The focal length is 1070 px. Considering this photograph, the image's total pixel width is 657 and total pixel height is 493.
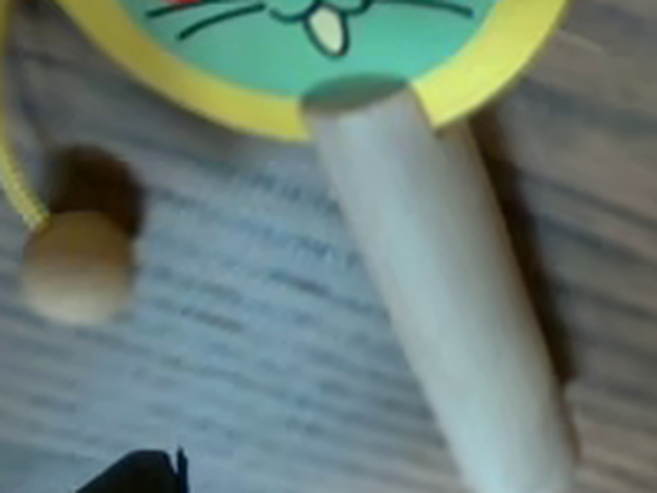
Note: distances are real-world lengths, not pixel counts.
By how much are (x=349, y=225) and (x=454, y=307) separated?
1.4 cm

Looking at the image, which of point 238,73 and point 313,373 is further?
point 313,373

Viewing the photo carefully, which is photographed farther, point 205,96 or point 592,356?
point 592,356

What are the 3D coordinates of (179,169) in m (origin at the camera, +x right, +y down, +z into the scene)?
(-0.016, -0.009, 0.119)

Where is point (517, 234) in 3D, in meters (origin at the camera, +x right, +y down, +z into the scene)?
(0.022, -0.001, 0.123)

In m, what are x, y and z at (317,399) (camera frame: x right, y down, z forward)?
(-0.001, 0.019, 0.137)

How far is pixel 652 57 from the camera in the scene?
0.110 metres

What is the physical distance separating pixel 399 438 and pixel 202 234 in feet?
0.128

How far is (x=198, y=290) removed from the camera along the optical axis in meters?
0.128

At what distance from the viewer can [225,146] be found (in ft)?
0.383

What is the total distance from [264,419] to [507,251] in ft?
0.132

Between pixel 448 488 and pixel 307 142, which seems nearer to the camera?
pixel 307 142

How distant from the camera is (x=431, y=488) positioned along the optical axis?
146 millimetres

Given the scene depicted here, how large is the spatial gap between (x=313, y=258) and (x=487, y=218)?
2.2 centimetres

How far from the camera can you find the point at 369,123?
10.0 cm

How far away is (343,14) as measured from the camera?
9.4 cm

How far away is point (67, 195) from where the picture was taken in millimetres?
121

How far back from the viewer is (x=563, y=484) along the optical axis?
0.132 m

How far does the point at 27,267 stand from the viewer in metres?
0.121

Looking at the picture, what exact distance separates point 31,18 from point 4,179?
0.018 metres
